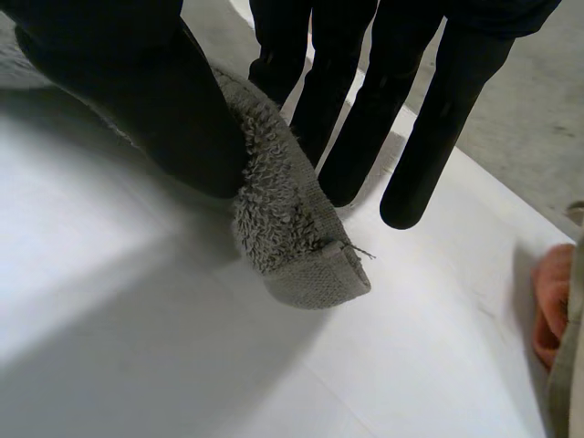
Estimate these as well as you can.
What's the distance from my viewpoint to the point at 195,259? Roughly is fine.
17 cm

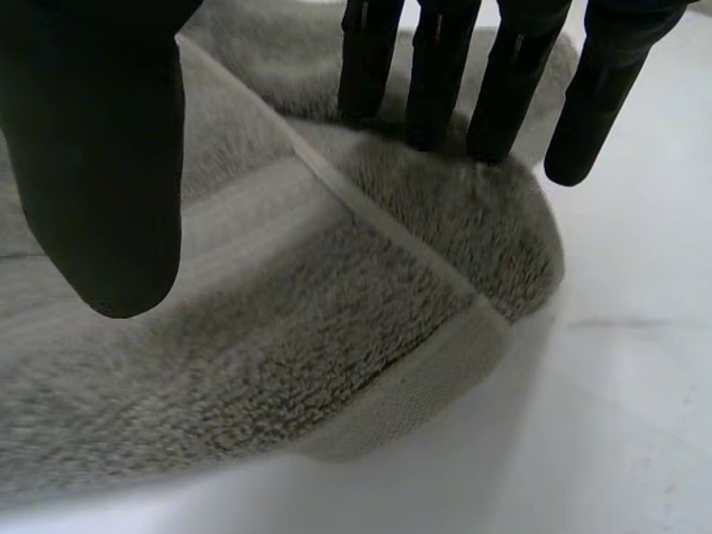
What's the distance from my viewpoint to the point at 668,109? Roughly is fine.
33 cm

